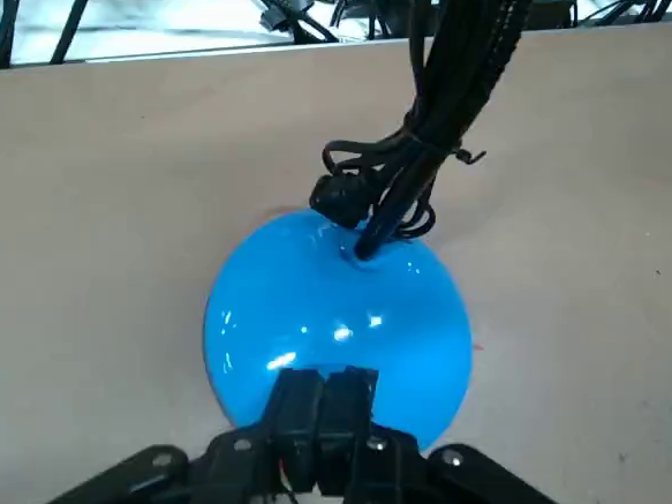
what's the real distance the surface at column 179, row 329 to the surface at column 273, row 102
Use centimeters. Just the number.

15.7

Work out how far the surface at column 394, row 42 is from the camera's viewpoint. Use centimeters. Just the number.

34.5

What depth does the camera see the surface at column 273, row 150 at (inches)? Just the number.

10.8

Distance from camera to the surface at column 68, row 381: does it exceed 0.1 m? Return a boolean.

true

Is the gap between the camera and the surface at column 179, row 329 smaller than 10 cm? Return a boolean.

false

